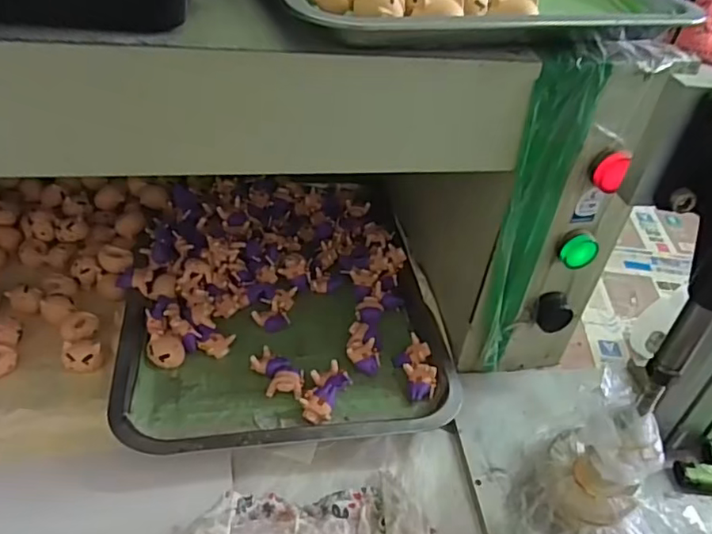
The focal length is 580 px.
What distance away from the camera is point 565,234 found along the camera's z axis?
42.3 cm

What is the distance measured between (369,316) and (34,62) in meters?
0.361

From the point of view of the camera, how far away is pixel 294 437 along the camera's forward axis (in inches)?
16.36

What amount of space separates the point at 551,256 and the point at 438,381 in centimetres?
13.4

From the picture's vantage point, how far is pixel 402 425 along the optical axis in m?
0.430

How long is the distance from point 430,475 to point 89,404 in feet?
0.858

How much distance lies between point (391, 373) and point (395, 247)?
5.47 inches

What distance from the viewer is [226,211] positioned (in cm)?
56.5

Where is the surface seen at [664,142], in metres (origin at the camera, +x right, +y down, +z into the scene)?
(0.139, -0.056, 0.260)

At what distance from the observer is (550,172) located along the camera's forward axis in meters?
0.376

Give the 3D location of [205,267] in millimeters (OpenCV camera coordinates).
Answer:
(-135, 0, 524)

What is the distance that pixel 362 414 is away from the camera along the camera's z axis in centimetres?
45.5

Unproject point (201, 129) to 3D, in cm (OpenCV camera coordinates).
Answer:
(-16.0, -14.3, 60.8)

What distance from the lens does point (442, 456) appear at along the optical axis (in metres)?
0.448

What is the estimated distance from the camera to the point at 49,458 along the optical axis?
41.1cm

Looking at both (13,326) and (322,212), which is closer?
(13,326)

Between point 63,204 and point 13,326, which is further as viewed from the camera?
point 63,204

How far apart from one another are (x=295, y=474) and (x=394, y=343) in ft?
0.478

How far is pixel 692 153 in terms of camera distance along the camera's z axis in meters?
0.259

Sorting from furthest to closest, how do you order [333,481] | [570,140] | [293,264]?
[293,264] > [333,481] > [570,140]

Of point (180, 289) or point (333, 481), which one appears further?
point (180, 289)

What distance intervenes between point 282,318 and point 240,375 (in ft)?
0.218

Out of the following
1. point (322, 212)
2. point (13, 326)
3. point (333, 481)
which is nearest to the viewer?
point (333, 481)
